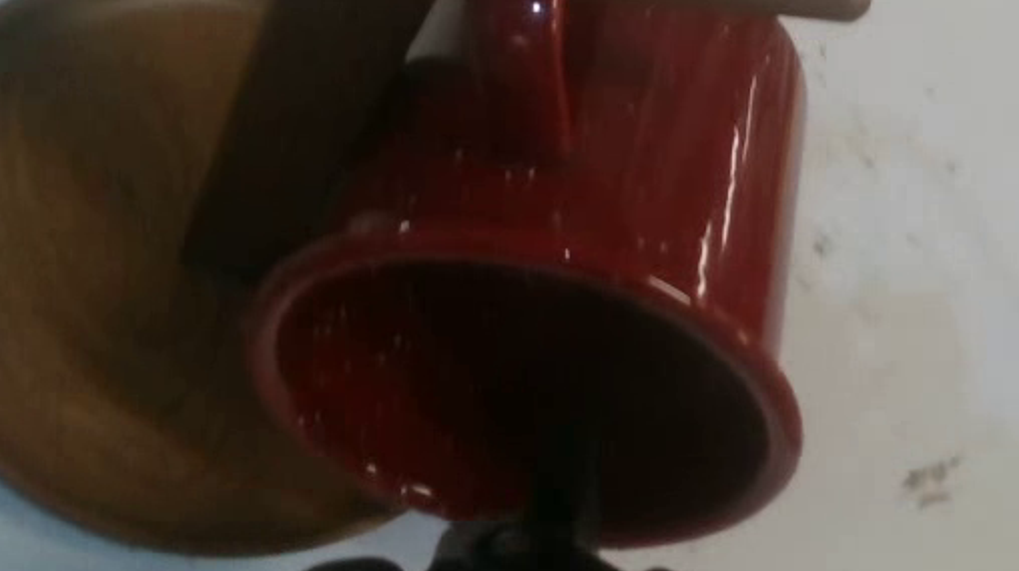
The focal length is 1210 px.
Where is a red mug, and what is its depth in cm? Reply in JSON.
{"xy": [556, 251], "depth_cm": 18.0}
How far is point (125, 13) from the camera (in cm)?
28.8
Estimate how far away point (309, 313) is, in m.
0.219
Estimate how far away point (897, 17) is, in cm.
44.6
